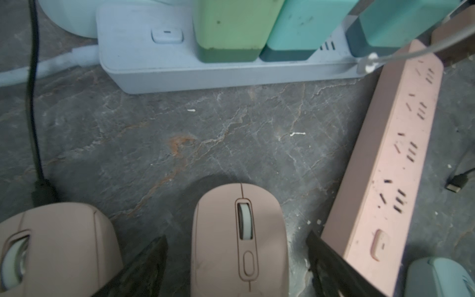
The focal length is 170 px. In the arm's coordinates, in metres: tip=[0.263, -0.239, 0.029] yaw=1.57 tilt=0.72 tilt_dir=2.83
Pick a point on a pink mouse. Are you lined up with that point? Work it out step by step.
Pink mouse: at (239, 239)
Where the gripper would land if lowered straight down: (236, 243)
Offset right in the picture ≈ 0.000 m
Offset up in the picture ≈ 0.003 m
Picture right, in the arm's axes = (cos(yaw), sin(yaw)) = (cos(1.57), sin(1.57)) = (0.001, 1.000)
Picture up, in the arm's axes = (-sin(yaw), cos(yaw)) = (-1.000, 0.001)
Move = offset right × picture right + offset up × picture up = 0.000 × (0.001, 1.000) + 0.003 × (-1.000, 0.001) = (-0.003, 0.000) m
New position = tip + move = (0.263, -0.239) + (-0.003, 0.000) = (0.260, -0.239) m
Length of the move = √((-0.003)² + 0.000²) = 0.003 m
Lined up (within 0.02 m)? 0.003 < 0.02, so yes
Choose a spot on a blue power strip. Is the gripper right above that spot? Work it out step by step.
Blue power strip: at (231, 74)
Where the gripper would land if lowered straight down: (236, 243)
Offset right in the picture ≈ -0.002 m
Offset up in the picture ≈ 0.102 m
Picture right, in the arm's axes = (cos(yaw), sin(yaw)) = (cos(1.57), sin(1.57)) = (0.001, 1.000)
Picture up, in the arm's axes = (-sin(yaw), cos(yaw)) = (-1.000, 0.001)
Move = offset right × picture right + offset up × picture up = -0.002 × (0.001, 1.000) + 0.102 × (-1.000, 0.001) = (-0.102, -0.002) m
New position = tip + move = (0.263, -0.239) + (-0.102, -0.002) = (0.161, -0.241) m
Length of the move = √((-0.102)² + (-0.002)²) = 0.102 m
Lined up (within 0.02 m)? 0.102 ≥ 0.02, so no
